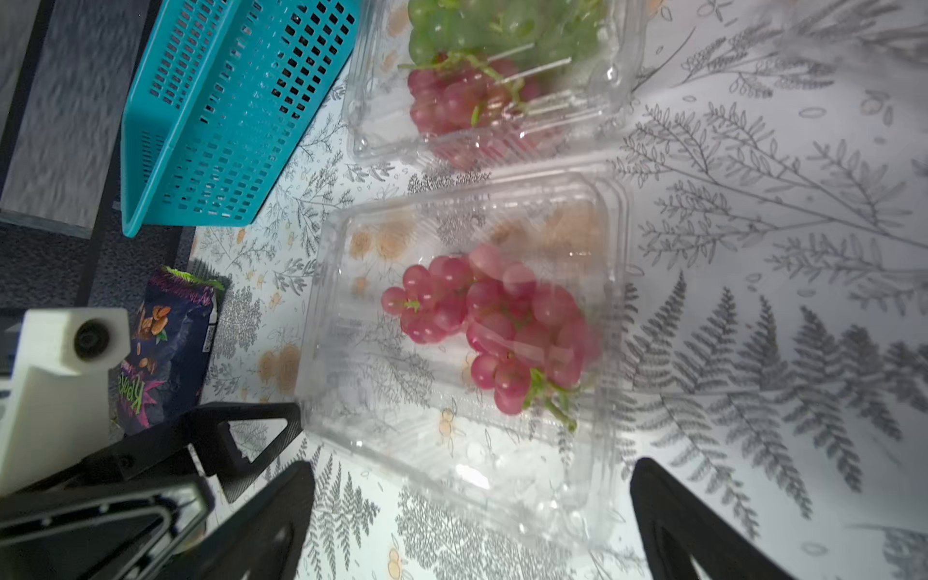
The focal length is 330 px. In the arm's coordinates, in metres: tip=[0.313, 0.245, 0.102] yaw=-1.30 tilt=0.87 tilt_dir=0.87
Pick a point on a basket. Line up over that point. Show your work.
Basket: pixel (243, 63)
Spot straight below the gripper: (567, 431)
Gap right in the image ≈ -0.249 m
Gap up in the image ≈ 0.278 m
Image right, in the arm's axes = (cos(yaw), sin(yaw)) = (cos(-1.30), sin(-1.30)) = (0.267, -0.964)
Image up, in the arm's axes = (-sin(yaw), cos(yaw)) = (0.964, 0.267)
Move = gap right × image right + gap up × image up = -0.249 × (0.267, -0.964) + 0.278 × (0.964, 0.267) = (0.202, 0.314) m
Goal = tip + move = (0.313, 0.245) + (0.202, 0.314) = (0.515, 0.559) m
Distance to move = √(0.202² + 0.314²) = 0.373 m
Already lined up (within 0.02 m)? 0.373 ≥ 0.02, so no
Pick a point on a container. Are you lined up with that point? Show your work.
Container: pixel (485, 129)
Spot straight below the gripper: (567, 431)
Gap right in the image ≈ -0.023 m
Gap up in the image ≈ 0.149 m
Image right, in the arm's axes = (cos(yaw), sin(yaw)) = (cos(-1.30), sin(-1.30)) = (0.267, -0.964)
Image up, in the arm's axes = (-sin(yaw), cos(yaw)) = (0.964, 0.267)
Move = gap right × image right + gap up × image up = -0.023 × (0.267, -0.964) + 0.149 × (0.964, 0.267) = (0.137, 0.062) m
Goal = tip + move = (0.313, 0.245) + (0.137, 0.062) = (0.450, 0.307) m
Distance to move = √(0.137² + 0.062²) = 0.150 m
Lined up (within 0.02 m)? 0.150 ≥ 0.02, so no
